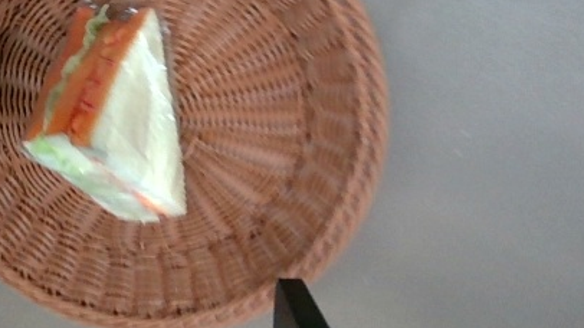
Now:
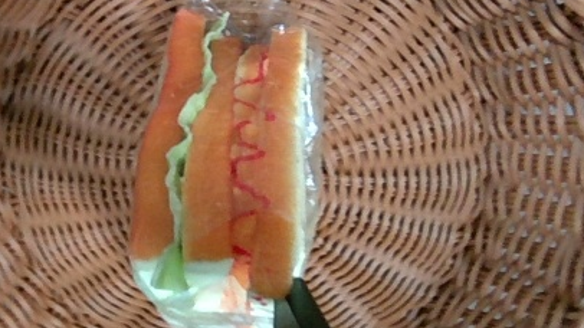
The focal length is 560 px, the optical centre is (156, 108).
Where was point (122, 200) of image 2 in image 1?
hidden
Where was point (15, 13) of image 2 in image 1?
out of view
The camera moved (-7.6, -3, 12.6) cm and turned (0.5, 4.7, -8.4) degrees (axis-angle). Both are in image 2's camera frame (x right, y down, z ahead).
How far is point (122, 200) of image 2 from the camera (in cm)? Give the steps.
Same point in image 1: hidden, so can't triangulate
Estimated depth ≈ 25.7 cm
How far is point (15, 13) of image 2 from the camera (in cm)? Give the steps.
Same point in image 1: out of view, so can't triangulate
Estimated depth ≈ 22.8 cm
